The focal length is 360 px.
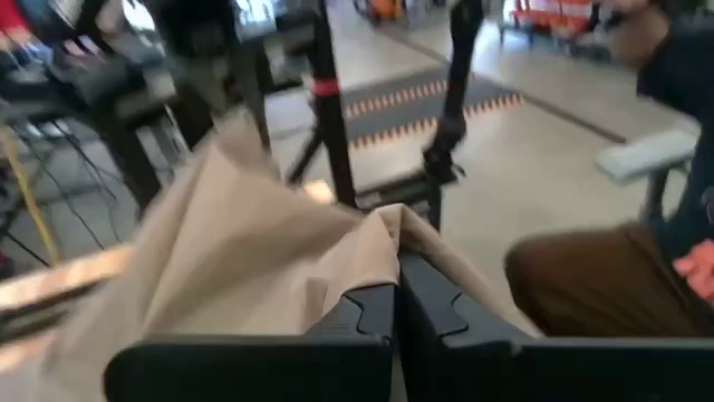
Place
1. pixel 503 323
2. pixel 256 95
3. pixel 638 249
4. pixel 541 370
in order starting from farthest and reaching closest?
pixel 638 249
pixel 256 95
pixel 503 323
pixel 541 370

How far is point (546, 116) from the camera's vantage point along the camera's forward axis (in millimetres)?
2512

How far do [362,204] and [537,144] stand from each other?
6.031ft

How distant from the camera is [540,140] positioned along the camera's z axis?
2.27 m

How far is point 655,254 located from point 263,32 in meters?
0.79

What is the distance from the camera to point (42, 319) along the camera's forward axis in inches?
26.41

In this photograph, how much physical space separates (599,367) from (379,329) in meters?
0.03

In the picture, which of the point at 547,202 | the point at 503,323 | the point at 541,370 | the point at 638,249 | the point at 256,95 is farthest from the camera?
the point at 547,202

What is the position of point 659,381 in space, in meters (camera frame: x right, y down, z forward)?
(0.029, 0.017, 0.035)

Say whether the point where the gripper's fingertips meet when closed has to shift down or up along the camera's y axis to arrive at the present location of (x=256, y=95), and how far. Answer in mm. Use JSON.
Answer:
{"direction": "up", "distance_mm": 105}

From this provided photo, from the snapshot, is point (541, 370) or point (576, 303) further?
point (576, 303)

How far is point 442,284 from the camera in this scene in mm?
79

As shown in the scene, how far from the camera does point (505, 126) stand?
2.46m

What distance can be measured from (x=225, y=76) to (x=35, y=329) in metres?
0.71

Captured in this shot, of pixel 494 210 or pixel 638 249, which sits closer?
pixel 638 249

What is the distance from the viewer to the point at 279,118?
10.112ft

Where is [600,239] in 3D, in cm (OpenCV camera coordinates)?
(51.5, 7.4, 76.6)

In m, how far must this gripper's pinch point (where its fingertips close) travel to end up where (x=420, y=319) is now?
0.04

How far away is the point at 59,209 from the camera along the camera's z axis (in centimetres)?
230.4

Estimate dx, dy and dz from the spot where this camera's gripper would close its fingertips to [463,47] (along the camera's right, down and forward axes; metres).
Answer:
(0.204, -0.343, 0.632)

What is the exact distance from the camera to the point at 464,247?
1.63 metres

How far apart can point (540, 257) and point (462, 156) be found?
4.920 ft

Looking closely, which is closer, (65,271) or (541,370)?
(541,370)

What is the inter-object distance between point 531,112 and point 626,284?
7.110ft

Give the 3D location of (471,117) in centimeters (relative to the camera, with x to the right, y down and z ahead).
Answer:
(81.2, -63.2, 262.9)

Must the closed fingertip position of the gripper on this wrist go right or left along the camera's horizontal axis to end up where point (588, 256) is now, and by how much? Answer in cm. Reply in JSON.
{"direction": "right", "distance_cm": 47.0}

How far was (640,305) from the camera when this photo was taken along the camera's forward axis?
0.68 m
